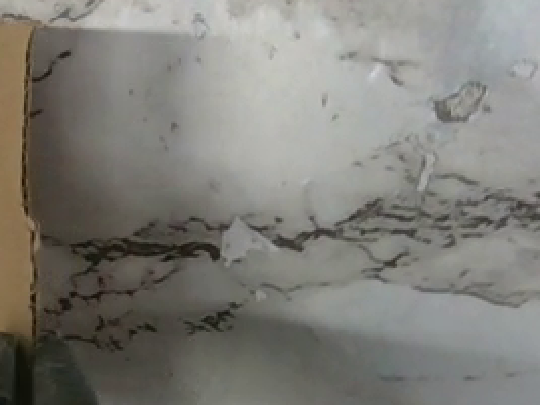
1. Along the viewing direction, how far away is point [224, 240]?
~16.3 centimeters
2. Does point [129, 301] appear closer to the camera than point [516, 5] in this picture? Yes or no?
no
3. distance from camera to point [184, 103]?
~16.1 centimeters
